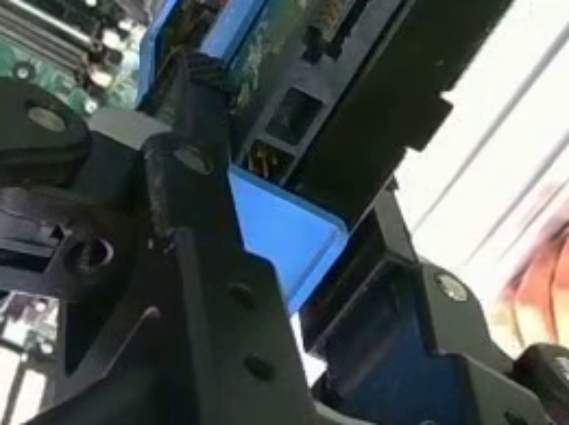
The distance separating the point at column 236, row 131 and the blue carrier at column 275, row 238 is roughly 1.8 cm.
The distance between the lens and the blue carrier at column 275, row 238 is 12.7 cm.
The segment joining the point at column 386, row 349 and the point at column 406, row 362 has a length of 0.9 cm.
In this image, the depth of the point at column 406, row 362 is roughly 11.8 cm.
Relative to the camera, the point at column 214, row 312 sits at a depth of 8.5 cm.
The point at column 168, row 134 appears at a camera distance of 12.4 cm.
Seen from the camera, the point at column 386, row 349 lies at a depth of 12.7 cm.
